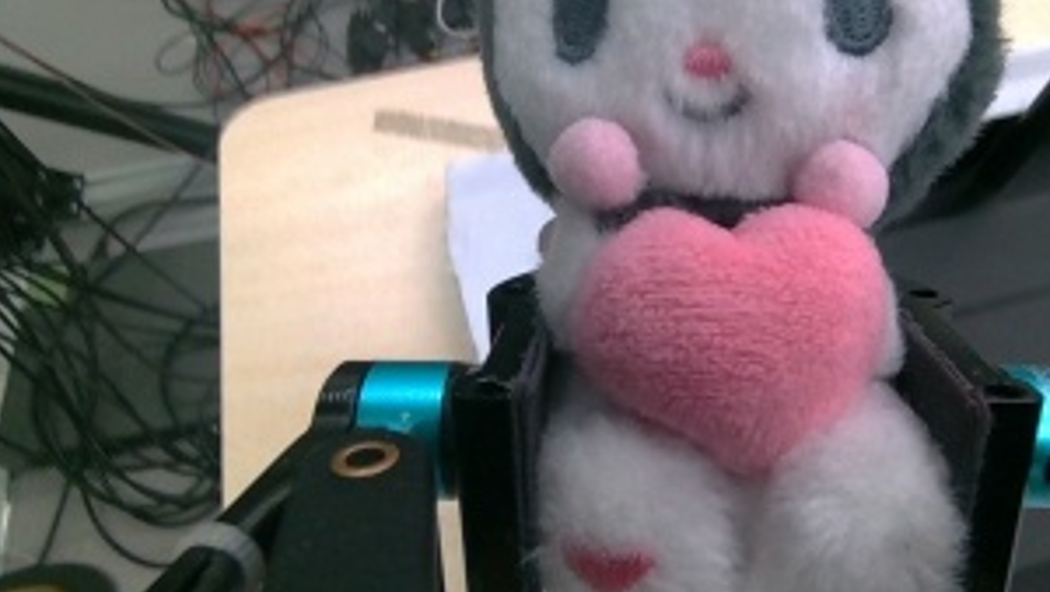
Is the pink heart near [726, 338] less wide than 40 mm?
Yes.
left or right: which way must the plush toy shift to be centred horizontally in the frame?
left
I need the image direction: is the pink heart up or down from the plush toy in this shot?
down
